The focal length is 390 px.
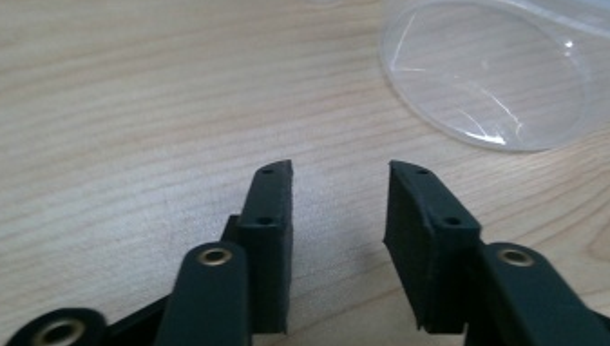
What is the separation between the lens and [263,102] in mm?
142

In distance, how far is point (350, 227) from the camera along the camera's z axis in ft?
0.39

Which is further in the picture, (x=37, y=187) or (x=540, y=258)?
(x=37, y=187)

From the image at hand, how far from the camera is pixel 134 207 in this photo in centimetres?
11.8

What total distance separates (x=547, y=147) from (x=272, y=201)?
11.1 cm

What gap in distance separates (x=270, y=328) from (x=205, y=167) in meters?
0.07

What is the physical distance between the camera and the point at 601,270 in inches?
4.61

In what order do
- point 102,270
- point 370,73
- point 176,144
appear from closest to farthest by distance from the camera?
point 102,270 < point 176,144 < point 370,73

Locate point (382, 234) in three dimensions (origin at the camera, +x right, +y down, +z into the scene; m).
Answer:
(0.024, 0.019, 0.119)

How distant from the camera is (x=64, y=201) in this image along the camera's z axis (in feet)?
0.39

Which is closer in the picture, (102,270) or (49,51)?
(102,270)

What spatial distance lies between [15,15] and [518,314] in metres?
0.20

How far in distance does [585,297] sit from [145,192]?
0.438ft

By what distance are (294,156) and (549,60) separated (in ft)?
0.39

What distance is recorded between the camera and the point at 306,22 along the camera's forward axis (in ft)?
0.54

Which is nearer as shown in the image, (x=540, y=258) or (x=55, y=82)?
(x=540, y=258)

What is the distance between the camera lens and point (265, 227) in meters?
0.07

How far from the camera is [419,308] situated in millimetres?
79

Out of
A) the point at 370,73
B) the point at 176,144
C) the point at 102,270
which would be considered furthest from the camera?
the point at 370,73

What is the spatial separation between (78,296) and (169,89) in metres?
0.07

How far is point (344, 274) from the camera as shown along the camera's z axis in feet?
0.37

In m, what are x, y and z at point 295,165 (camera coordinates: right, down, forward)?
(-0.003, -0.002, 0.130)

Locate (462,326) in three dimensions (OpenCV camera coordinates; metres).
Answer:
(0.031, 0.030, 0.077)
